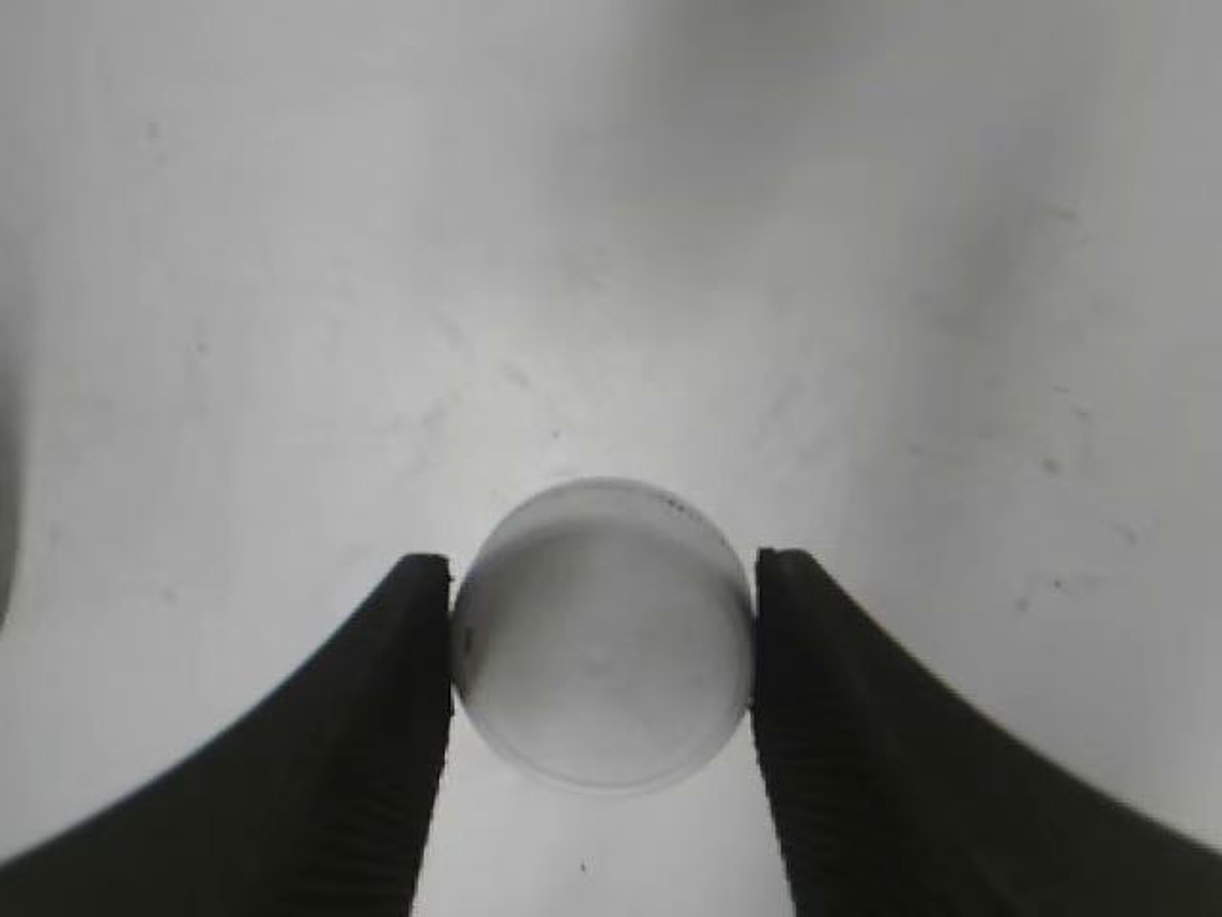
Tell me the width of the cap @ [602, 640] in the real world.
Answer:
4 centimetres.
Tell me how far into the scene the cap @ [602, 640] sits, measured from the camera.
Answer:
11 centimetres.
